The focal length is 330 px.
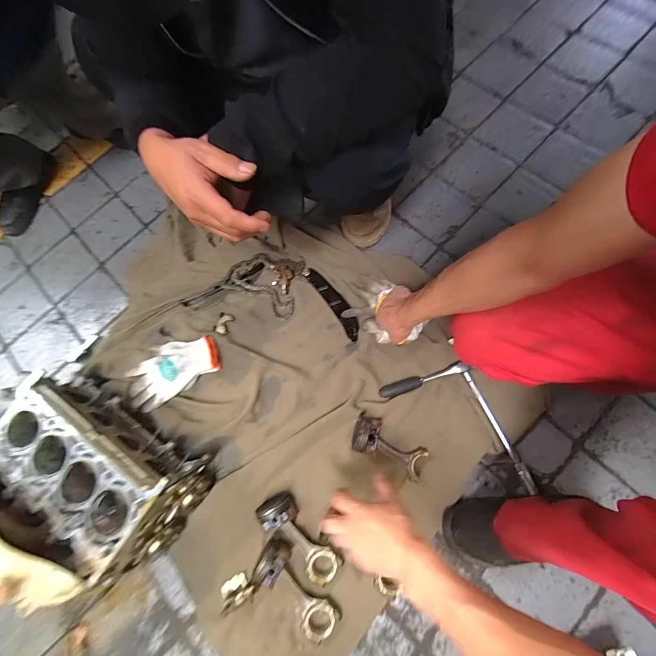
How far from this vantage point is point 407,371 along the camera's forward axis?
691 millimetres

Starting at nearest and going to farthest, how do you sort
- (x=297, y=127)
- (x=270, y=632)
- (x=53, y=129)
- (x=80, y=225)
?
(x=297, y=127), (x=270, y=632), (x=80, y=225), (x=53, y=129)

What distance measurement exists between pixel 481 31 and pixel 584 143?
14.96 inches

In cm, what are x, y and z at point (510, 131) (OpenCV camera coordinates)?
(43.5, -46.8, 77.2)

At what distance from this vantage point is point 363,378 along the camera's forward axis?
2.279 feet

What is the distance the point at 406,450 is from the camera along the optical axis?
64.1 centimetres

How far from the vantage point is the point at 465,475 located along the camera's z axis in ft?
2.031

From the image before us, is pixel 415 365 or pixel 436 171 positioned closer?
pixel 415 365

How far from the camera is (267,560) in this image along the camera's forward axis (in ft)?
1.848

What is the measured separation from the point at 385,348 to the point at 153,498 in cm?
49.6

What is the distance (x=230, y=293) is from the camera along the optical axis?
0.773m

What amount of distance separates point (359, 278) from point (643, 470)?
2.056 ft

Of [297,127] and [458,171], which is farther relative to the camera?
[458,171]

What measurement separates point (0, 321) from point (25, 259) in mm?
168

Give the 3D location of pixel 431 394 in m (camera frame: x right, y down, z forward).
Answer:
(0.211, 0.135, 0.660)

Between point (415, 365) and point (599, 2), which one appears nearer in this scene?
point (415, 365)

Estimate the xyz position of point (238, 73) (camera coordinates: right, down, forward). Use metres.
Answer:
(-0.139, -0.393, 0.502)

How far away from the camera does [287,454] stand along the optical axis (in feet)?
2.161

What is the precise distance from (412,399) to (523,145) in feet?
2.117

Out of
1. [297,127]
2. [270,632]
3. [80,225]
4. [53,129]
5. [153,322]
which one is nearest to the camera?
[297,127]

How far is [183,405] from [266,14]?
0.662 m

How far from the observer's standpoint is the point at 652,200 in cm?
23.8

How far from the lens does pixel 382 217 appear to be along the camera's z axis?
2.409 ft
